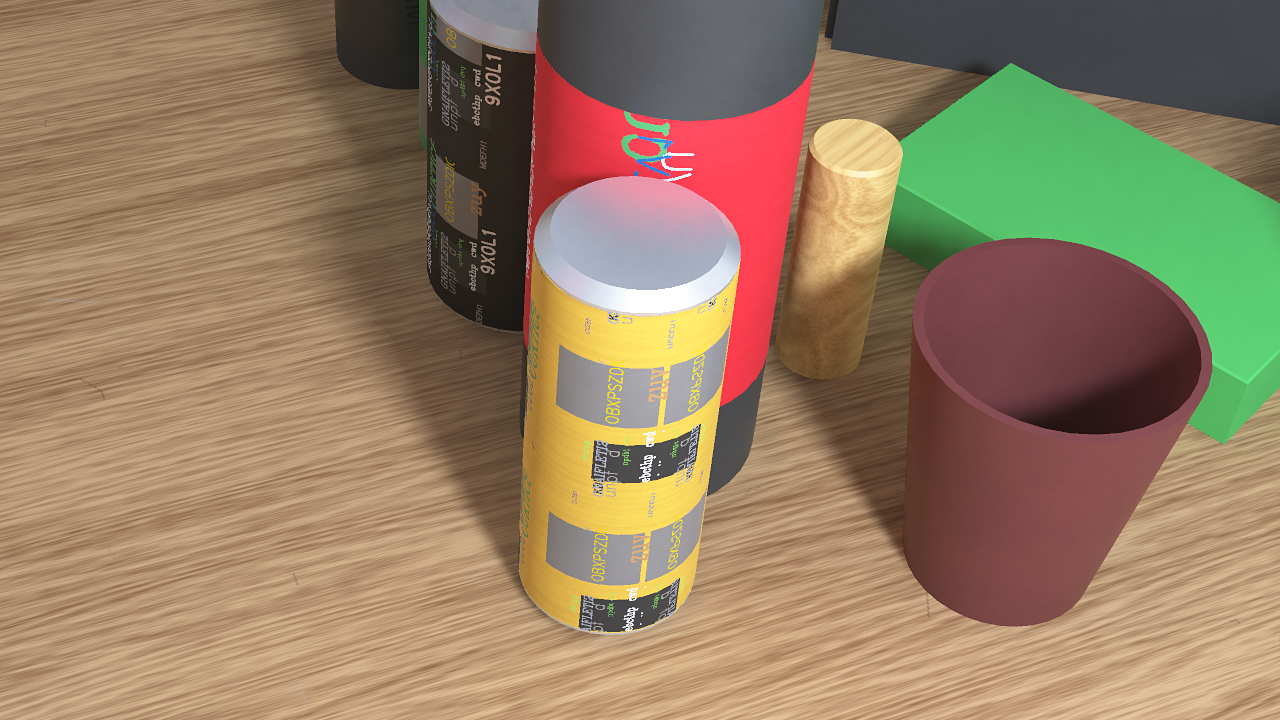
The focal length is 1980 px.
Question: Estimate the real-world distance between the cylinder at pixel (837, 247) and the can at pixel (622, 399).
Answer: ~140 mm.

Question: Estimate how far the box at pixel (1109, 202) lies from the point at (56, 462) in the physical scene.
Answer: ~366 mm.

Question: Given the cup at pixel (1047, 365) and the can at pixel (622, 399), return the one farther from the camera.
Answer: The cup.

